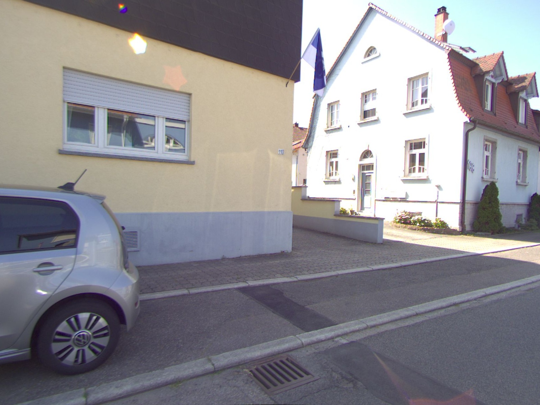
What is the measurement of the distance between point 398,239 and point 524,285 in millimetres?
4950

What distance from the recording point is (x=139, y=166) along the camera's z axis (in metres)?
6.25

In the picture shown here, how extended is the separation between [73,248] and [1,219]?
517 millimetres

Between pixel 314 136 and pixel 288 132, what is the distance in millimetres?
13524

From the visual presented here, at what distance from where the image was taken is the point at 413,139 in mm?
15618

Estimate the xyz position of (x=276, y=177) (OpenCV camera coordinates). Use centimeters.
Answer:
(17, -60, 812)

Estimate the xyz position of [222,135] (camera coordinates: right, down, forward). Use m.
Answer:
(-1.03, -1.39, 7.19)

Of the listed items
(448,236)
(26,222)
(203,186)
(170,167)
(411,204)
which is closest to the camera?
(26,222)

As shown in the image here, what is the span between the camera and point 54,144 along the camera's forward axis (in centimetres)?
548

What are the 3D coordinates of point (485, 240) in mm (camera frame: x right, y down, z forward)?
(7677, 1304, 11789)

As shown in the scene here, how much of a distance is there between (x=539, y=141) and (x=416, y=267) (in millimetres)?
17163

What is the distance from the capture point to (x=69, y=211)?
9.01 feet

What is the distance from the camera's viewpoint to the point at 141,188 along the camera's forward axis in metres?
6.30

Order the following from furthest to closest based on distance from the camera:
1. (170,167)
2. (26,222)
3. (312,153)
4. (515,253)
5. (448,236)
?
1. (312,153)
2. (448,236)
3. (515,253)
4. (170,167)
5. (26,222)

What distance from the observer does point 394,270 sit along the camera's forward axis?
681 centimetres

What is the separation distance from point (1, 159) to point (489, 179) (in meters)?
16.2

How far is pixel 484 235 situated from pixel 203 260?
39.3 feet

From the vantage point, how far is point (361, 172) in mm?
18254

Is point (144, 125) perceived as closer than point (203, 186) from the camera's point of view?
No

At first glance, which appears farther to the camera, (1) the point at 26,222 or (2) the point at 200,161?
(2) the point at 200,161

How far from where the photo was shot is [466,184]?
46.5 feet

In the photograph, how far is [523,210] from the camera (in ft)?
60.4

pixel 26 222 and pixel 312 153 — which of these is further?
pixel 312 153
